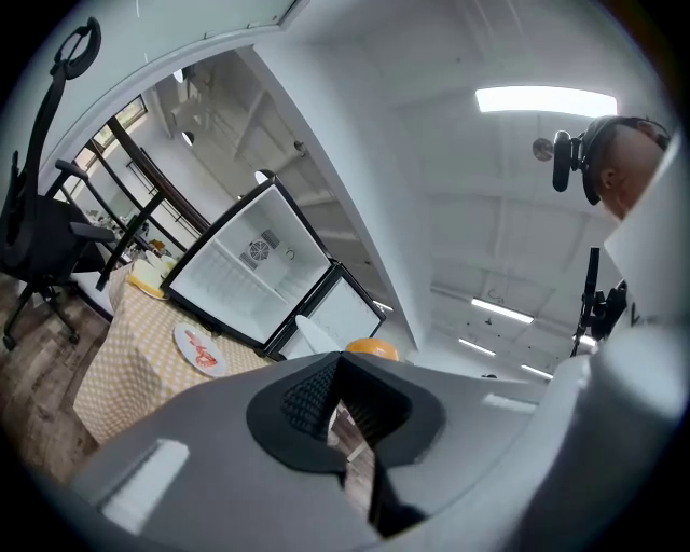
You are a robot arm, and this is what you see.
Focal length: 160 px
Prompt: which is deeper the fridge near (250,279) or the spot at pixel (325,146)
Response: I think the spot at pixel (325,146).

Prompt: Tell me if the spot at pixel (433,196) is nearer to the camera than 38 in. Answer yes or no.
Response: No

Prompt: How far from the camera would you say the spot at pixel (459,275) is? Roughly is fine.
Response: Estimated at 297 cm.

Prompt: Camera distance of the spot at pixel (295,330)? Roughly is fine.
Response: It's 58 cm away.

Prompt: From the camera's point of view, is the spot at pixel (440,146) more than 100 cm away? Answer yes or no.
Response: Yes

